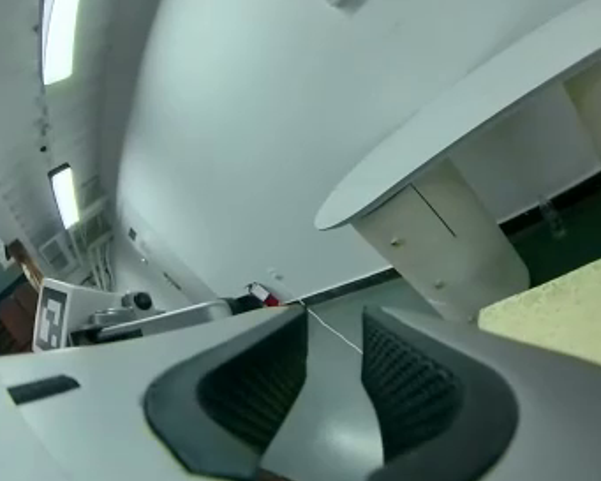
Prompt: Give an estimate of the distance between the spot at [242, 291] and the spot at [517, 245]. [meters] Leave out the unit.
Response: 2.380

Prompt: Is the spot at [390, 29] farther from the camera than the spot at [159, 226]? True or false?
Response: false

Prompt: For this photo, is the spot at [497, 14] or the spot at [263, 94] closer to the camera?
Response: spot at [497, 14]

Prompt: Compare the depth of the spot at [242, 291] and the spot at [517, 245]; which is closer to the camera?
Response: spot at [517, 245]

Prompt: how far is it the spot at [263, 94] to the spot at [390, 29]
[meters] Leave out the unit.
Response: 0.678

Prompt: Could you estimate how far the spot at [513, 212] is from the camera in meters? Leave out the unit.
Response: 0.984

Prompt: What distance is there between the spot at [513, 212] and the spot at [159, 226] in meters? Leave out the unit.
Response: 3.056

